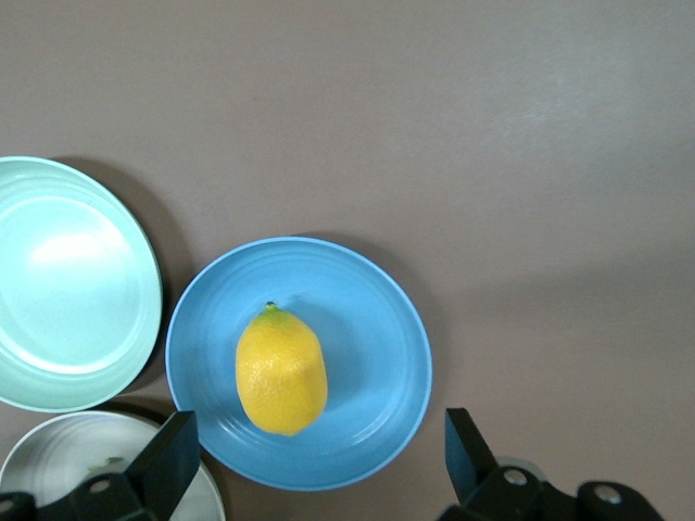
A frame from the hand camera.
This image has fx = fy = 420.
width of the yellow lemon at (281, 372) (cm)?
Around 5.9 cm, I'd say.
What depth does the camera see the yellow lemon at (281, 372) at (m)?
Maybe 0.267 m.
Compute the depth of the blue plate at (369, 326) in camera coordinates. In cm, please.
About 31.0 cm.
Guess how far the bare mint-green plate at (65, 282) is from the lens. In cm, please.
I'd say 32.2 cm.
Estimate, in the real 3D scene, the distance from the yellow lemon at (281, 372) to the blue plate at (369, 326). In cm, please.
About 7.6 cm apart.
